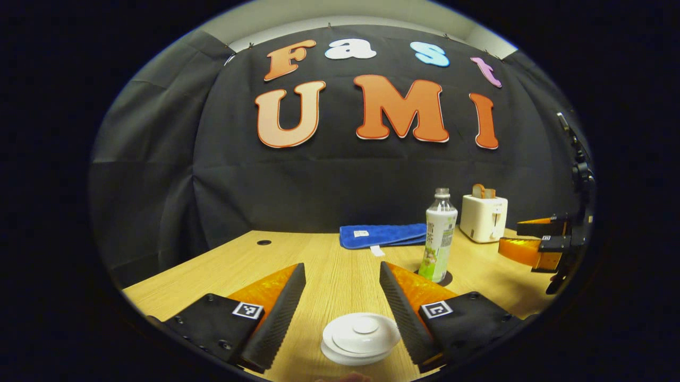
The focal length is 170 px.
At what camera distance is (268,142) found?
63.6 centimetres

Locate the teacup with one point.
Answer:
(360, 339)

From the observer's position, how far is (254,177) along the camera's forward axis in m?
0.655

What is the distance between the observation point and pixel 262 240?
611mm

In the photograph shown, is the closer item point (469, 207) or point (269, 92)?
point (469, 207)

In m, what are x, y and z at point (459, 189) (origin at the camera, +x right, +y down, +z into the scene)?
(0.488, -0.021, 0.571)

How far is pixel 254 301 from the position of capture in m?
0.078

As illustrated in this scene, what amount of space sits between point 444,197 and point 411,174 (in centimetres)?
35.7

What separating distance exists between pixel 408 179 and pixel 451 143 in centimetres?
25.2

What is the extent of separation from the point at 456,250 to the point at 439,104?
62.1 cm

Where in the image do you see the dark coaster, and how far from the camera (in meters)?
[447, 278], 0.284 meters

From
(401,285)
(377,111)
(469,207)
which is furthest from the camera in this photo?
(377,111)

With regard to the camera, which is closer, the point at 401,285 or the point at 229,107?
the point at 401,285

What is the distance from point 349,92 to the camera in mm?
567

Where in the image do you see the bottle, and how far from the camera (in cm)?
[440,236], 26.0 cm

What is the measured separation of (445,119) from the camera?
516 millimetres

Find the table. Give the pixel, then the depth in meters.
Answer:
(223, 265), 0.354 meters

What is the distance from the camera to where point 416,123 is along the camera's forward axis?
0.554 metres

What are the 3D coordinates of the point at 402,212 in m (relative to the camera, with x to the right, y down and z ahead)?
(0.246, 0.083, 0.638)

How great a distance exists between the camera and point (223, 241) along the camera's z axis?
0.655m

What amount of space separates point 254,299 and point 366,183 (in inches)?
23.27
